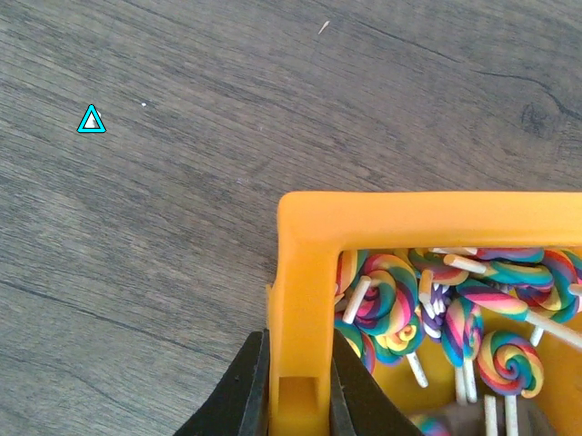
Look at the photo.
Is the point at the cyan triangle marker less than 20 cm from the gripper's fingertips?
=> Yes.
